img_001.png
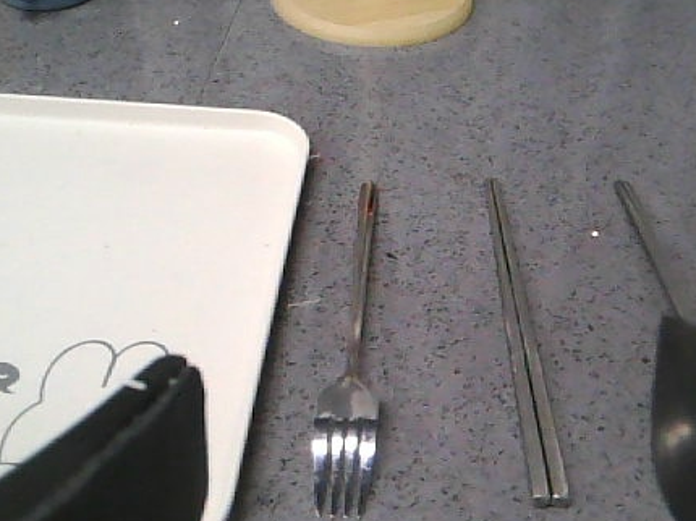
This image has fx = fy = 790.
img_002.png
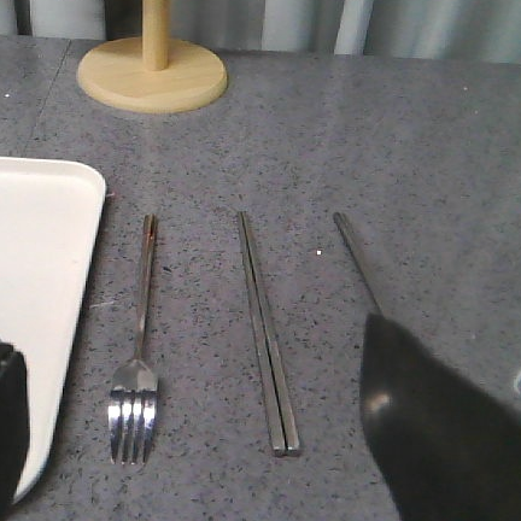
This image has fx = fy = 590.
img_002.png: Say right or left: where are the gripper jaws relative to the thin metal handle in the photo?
right
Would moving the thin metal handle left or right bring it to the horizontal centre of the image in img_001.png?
left
